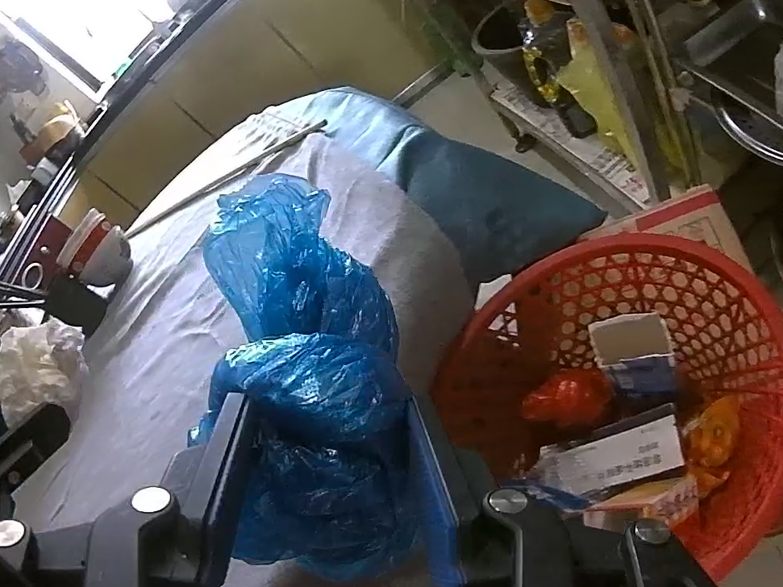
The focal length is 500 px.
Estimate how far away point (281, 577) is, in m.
0.26
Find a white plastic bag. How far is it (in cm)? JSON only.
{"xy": [39, 360], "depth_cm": 17.8}
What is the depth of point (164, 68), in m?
1.54
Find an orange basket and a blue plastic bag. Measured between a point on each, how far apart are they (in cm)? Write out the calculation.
Orange basket: at (733, 339), depth ~ 23.6 cm
Blue plastic bag: at (330, 498), depth ~ 11.4 cm
Offset in the image plane ~ 26.3 cm
Depth offset = 23.6 - 11.4 = 12.2 cm
Distance = sqrt(offset in the image plane**2 + depth offset**2) = sqrt(26.3**2 + 12.2**2) = 29.0 cm
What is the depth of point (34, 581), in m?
0.06
